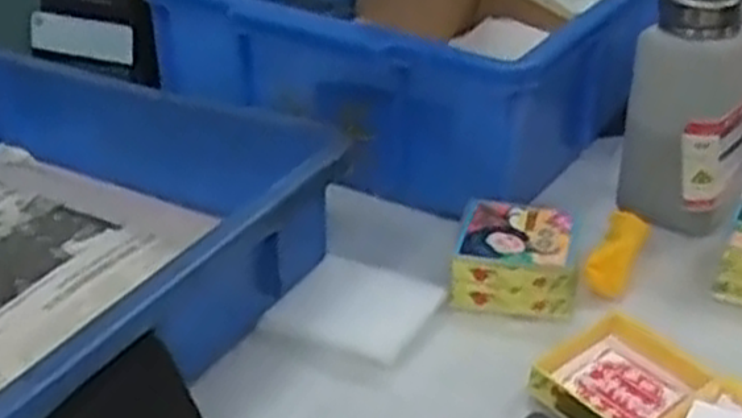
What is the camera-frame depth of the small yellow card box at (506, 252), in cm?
48.0
